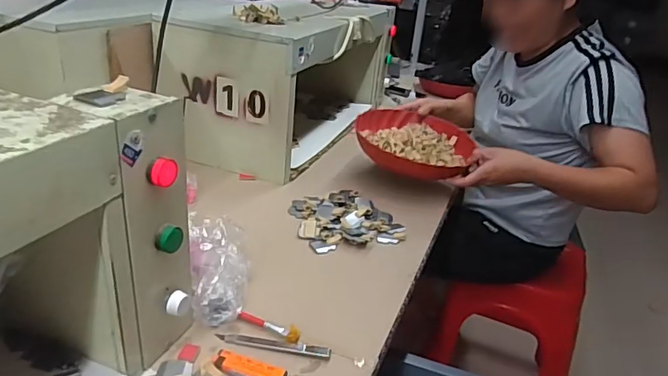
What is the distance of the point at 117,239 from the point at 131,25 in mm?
585

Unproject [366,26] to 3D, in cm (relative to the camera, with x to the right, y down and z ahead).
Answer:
(7.5, -37.6, 116.6)

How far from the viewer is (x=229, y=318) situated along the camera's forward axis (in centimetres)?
60.2

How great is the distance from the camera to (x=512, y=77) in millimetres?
1070

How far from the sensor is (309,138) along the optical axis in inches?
45.47

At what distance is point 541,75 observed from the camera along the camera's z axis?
3.275 feet

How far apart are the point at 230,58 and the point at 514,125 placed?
584 millimetres

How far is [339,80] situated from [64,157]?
1092 millimetres

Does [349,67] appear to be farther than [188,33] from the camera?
Yes

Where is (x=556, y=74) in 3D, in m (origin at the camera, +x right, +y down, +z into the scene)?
(0.426, -0.217, 0.958)

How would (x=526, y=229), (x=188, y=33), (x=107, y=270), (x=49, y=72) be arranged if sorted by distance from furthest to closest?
(x=526, y=229)
(x=188, y=33)
(x=49, y=72)
(x=107, y=270)

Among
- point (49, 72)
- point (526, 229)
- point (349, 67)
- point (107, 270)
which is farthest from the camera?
point (349, 67)

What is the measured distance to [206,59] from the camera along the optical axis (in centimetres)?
92.3

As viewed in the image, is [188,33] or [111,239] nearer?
[111,239]

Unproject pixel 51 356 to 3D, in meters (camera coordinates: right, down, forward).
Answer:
(-0.292, 0.174, 0.518)

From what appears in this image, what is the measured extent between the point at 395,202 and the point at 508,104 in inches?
12.56

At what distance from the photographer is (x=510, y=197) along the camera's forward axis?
107.8cm

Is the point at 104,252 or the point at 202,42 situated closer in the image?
the point at 104,252

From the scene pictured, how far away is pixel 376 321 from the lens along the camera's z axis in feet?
2.094

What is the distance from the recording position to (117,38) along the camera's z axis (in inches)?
34.55

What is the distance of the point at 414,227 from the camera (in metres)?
1.027

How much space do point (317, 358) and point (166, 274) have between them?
0.194m

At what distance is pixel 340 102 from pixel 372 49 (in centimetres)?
17.1
